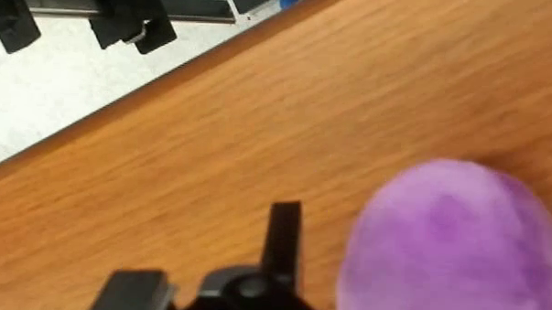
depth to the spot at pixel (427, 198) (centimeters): 17.3
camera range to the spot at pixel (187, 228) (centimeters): 23.7
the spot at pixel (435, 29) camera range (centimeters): 19.3
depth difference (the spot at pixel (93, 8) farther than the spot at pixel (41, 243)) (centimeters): 6.5
